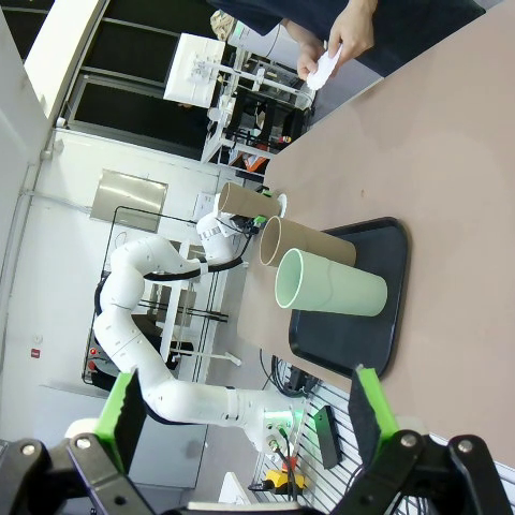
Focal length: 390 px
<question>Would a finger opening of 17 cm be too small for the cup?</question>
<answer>No.</answer>
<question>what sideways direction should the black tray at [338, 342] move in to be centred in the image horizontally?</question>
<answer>Left.</answer>
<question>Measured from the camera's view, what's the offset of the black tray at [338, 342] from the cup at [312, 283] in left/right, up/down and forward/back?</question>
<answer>Right: 8.6 cm, down: 11.4 cm, forward: 15.5 cm.</answer>
